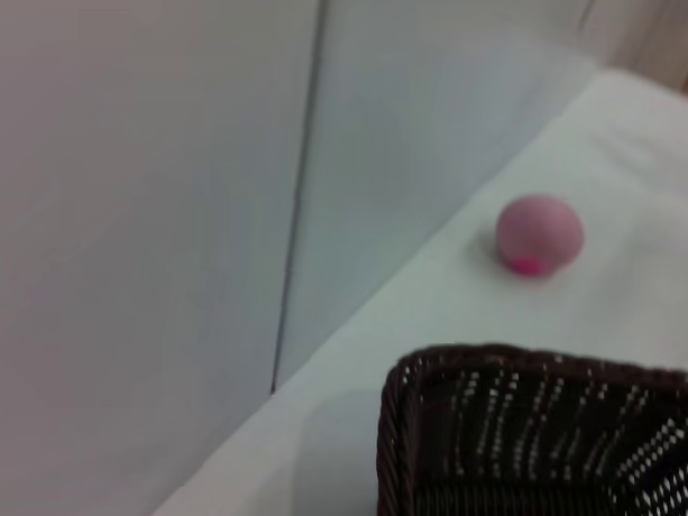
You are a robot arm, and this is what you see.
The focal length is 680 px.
In the depth comparison of the surface at <217, 504> and the peach seen at <537, 237>, the closer one is the surface at <217, 504>.
From the camera's viewpoint, the farther of the surface at <256, 209> and the surface at <285, 276> is the surface at <285, 276>.
Along the camera's viewing axis, the surface at <604, 109> is eight hundred fifty-six millimetres out.
